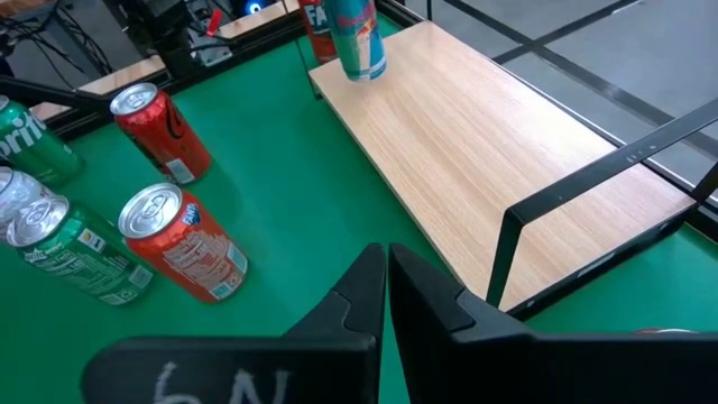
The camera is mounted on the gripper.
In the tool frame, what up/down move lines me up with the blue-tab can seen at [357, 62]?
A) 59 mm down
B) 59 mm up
B
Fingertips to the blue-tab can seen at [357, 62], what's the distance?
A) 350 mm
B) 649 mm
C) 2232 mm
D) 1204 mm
A
